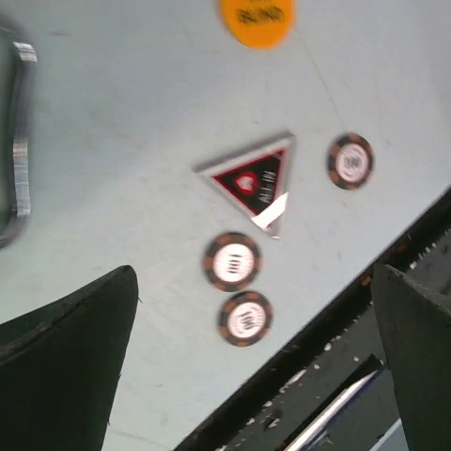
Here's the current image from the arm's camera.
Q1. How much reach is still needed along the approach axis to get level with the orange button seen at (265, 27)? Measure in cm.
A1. Approx. 17.1 centimetres.

